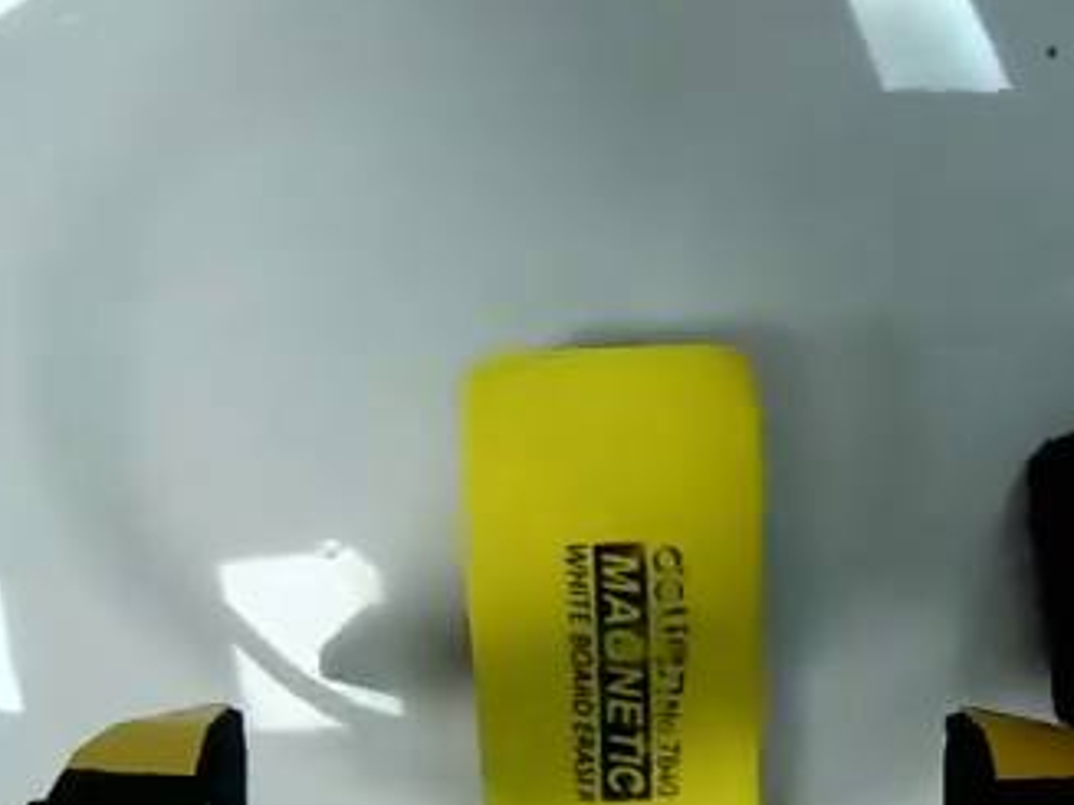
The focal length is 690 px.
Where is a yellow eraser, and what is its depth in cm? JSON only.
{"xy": [612, 458], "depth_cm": 11.1}
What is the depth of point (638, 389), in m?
0.112
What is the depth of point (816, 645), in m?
0.133
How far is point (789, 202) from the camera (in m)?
0.141
